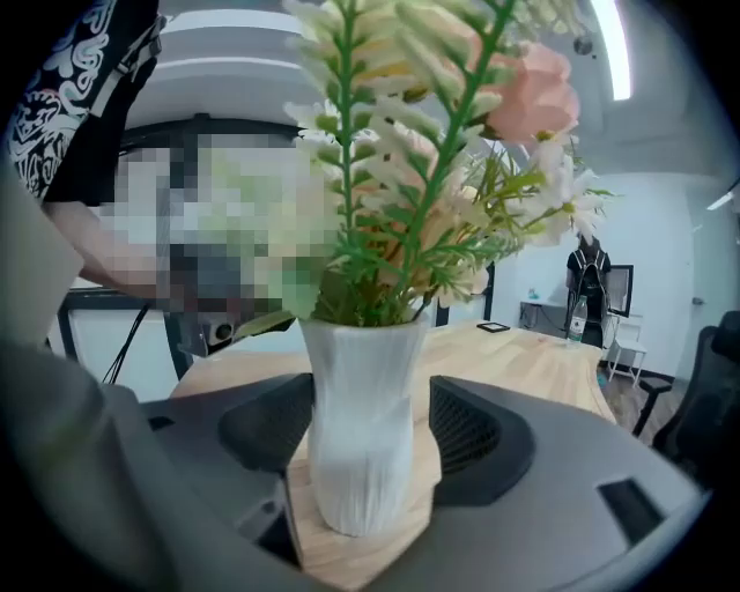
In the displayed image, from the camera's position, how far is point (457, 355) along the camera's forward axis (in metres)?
0.542

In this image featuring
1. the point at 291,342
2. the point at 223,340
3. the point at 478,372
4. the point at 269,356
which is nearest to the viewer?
the point at 223,340

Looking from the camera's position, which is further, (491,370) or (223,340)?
(491,370)

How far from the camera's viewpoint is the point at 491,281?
1786 millimetres

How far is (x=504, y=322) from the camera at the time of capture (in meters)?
1.687

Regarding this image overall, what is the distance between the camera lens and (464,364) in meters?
0.478

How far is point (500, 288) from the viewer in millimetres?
1714

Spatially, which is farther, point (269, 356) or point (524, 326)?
point (524, 326)

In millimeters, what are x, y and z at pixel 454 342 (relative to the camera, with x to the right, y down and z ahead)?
(341, 210, 654)

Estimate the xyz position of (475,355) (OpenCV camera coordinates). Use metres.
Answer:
(0.364, 0.224, 0.534)

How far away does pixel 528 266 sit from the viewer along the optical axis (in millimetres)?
2064

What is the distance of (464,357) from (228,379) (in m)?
0.696

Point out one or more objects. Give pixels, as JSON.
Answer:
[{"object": "vase", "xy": [361, 445]}, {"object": "flowers", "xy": [439, 174]}]

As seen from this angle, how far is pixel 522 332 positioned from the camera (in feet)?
2.414

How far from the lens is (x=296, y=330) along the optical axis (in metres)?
0.910

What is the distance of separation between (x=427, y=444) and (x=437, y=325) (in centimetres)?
126.0

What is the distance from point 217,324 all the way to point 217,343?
0.089 ft

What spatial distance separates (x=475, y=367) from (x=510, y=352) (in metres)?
0.227
